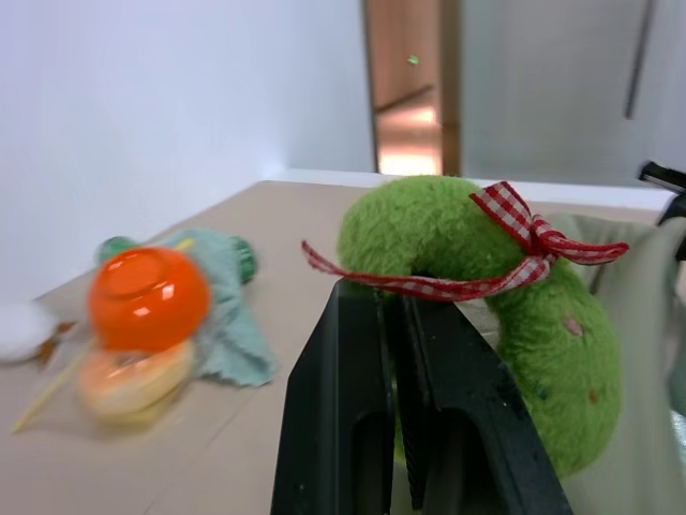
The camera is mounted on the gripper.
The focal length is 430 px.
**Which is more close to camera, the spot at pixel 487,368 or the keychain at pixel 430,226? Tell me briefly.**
The spot at pixel 487,368 is closest.

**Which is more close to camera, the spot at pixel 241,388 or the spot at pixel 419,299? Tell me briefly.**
The spot at pixel 419,299 is closest.

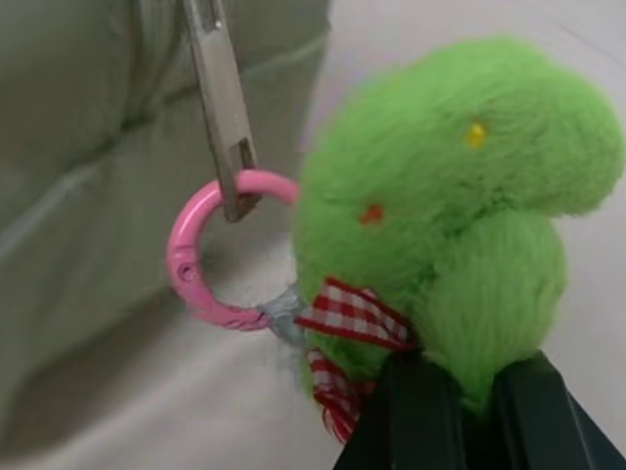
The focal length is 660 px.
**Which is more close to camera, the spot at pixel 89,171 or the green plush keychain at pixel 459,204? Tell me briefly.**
The green plush keychain at pixel 459,204 is closest.

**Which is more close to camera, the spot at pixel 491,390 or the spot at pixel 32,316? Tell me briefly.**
The spot at pixel 491,390 is closest.

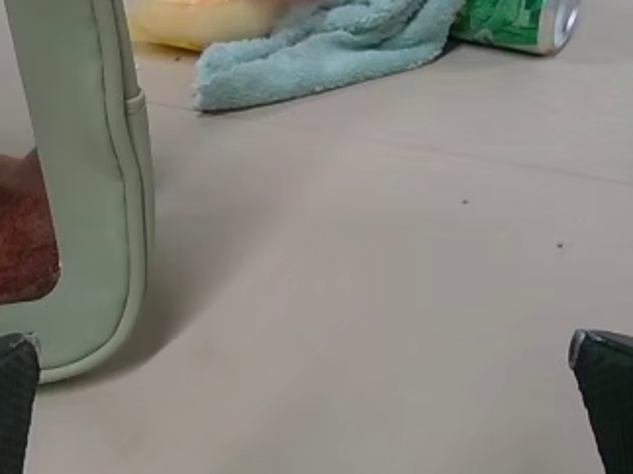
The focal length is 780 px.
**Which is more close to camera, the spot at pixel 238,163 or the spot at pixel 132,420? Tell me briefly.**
The spot at pixel 132,420 is closest.

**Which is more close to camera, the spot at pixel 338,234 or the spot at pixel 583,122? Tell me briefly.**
The spot at pixel 338,234 is closest.

